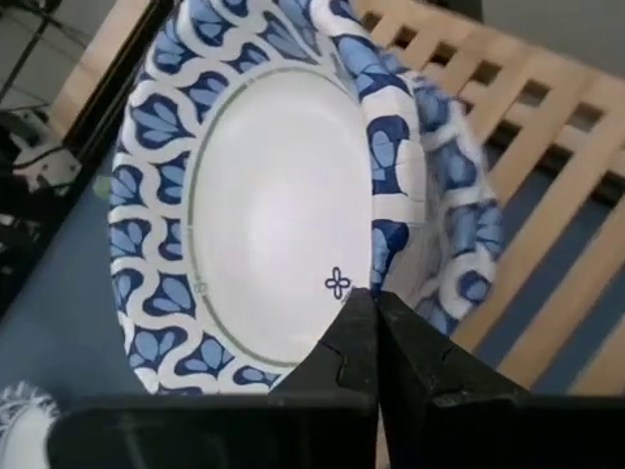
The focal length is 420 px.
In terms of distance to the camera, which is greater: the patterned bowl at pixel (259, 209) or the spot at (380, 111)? The patterned bowl at pixel (259, 209).
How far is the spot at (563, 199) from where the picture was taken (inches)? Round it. 8 inches.
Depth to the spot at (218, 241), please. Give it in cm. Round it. 21 centimeters.
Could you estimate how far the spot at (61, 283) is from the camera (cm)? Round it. 60 centimeters.
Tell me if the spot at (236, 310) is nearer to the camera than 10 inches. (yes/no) Yes.
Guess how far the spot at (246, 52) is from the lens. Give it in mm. 185 millimeters.
